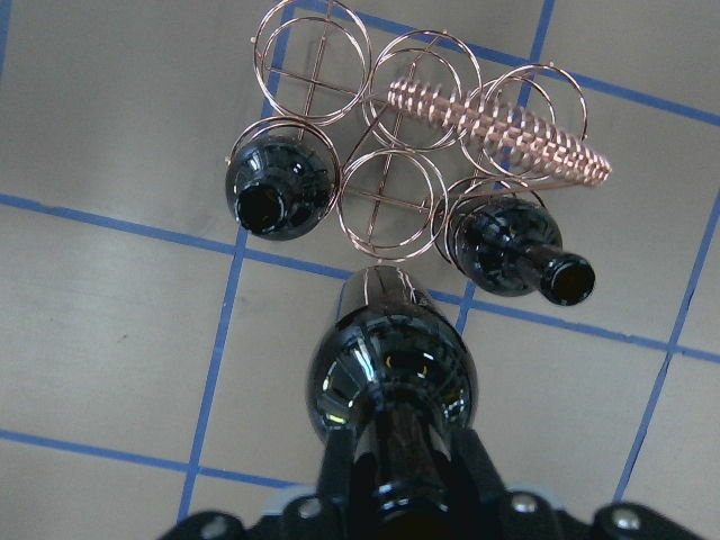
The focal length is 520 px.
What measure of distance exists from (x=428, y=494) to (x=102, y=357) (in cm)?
49.2

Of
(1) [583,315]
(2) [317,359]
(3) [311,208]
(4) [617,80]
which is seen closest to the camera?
(2) [317,359]

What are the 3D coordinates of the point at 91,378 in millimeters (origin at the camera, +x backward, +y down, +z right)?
(-526, 114, -279)

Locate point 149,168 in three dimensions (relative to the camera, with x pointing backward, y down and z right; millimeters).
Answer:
(-492, -93, -206)

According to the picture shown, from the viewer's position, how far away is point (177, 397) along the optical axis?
53.7 cm

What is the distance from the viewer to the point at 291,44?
1.578ft

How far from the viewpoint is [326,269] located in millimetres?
524

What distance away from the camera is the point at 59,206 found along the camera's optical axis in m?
0.492

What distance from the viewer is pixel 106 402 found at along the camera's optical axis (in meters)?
0.532

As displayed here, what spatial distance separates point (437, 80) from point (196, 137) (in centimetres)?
23.5

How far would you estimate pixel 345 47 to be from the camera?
48.5 centimetres

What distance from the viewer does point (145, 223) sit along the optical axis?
1.645ft

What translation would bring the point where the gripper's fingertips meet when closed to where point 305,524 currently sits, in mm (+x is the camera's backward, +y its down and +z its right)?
(53, -7, -23)

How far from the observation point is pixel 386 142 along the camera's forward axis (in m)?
0.502

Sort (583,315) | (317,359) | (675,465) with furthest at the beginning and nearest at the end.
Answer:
1. (675,465)
2. (583,315)
3. (317,359)

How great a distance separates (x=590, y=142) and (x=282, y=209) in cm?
38.6

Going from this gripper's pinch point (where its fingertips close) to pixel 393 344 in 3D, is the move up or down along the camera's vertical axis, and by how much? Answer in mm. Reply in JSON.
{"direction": "up", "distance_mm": 30}

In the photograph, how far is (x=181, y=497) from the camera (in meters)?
0.558

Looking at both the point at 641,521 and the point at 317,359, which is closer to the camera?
the point at 641,521

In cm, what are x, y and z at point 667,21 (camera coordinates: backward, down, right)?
(-50.3, -23.8, 29.3)

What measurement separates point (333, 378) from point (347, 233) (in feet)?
1.016

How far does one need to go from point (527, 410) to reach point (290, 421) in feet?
0.845

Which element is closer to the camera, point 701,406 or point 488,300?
point 488,300

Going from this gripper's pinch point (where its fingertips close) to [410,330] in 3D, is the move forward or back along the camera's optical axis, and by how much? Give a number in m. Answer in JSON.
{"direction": "forward", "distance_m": 0.044}

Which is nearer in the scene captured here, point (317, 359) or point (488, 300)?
point (317, 359)

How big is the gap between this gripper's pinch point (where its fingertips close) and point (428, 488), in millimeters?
39

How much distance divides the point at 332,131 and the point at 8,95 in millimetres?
296
